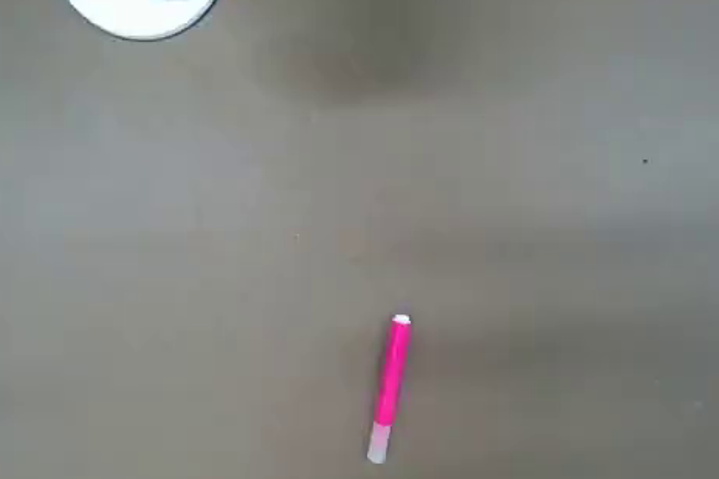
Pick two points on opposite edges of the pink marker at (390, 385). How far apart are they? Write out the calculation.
Physical size: about 13.4 cm
Opposite edges: (376, 463), (403, 315)
Size in the image = sqrt((403 - 376)^2 + (463 - 315)^2) = 150 px
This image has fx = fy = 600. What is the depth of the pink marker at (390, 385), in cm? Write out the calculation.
Distance from the camera = focal length * physical size / size in the image = 600 * 13.4 / 150 = 53.6 cm
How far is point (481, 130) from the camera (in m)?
0.495
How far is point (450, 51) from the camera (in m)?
0.484
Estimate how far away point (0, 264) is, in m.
0.507
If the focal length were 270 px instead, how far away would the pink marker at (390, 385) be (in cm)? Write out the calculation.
Distance from the camera = focal length * physical size / size in the image = 270 * 13.4 / 150 = 24.1 cm
